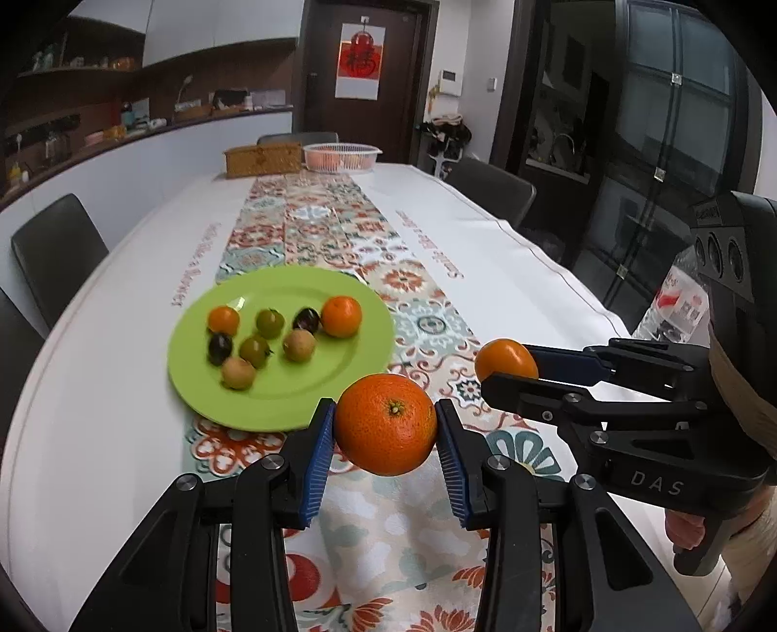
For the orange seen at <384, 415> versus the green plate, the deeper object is the green plate.
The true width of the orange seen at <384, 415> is 4 cm.
